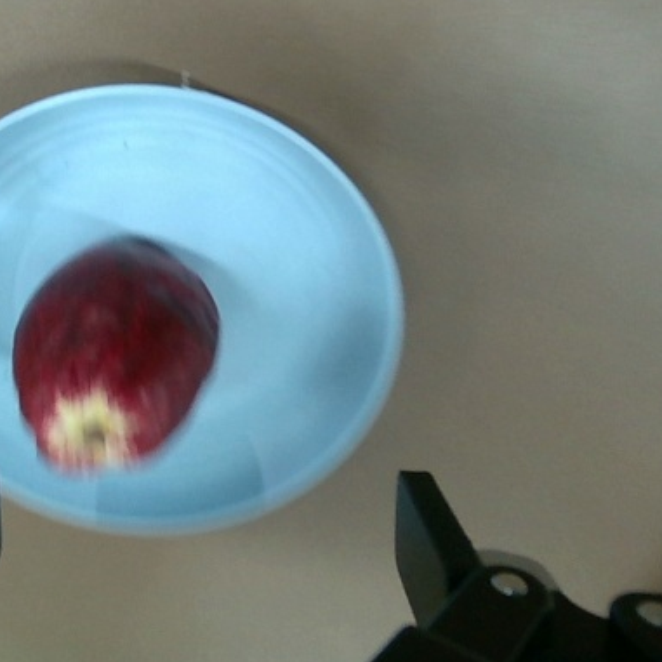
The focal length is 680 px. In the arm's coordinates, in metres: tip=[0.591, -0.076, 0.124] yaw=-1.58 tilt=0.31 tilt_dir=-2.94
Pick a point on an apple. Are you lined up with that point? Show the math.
Apple: at (115, 355)
Where the gripper would land: (195, 353)
Offset right in the image: about -0.025 m
Offset up in the image: about 0.010 m
Image right, in the arm's axes = (cos(yaw), sin(yaw)) = (cos(-1.58), sin(-1.58)) = (-0.009, -1.000)
Image up, in the arm's axes = (-sin(yaw), cos(yaw)) = (1.000, -0.009)
Move = offset right * image right + offset up * image up = -0.025 * (-0.009, -1.000) + 0.010 * (1.000, -0.009) = (0.010, 0.025) m
New position = tip + move = (0.591, -0.076) + (0.010, 0.025) = (0.601, -0.051) m
Distance to move = sqrt(0.010^2 + 0.025^2) = 0.027 m
Lined up (within 0.02 m)? 0.027 >= 0.02, so no
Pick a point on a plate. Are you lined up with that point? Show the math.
Plate: at (287, 231)
Where the gripper would land: (195, 353)
Offset right in the image: about 0.040 m
Offset up in the image: about 0.024 m
Image right, in the arm's axes = (cos(yaw), sin(yaw)) = (cos(-1.58), sin(-1.58)) = (-0.009, -1.000)
Image up, in the arm's axes = (-sin(yaw), cos(yaw)) = (1.000, -0.009)
Move = offset right * image right + offset up * image up = 0.040 * (-0.009, -1.000) + 0.024 * (1.000, -0.009) = (0.024, -0.040) m
New position = tip + move = (0.591, -0.076) + (0.024, -0.040) = (0.615, -0.116) m
Distance to move = sqrt(0.024^2 + (-0.040)^2) = 0.047 m
Lined up (within 0.02 m)? 0.047 >= 0.02, so no
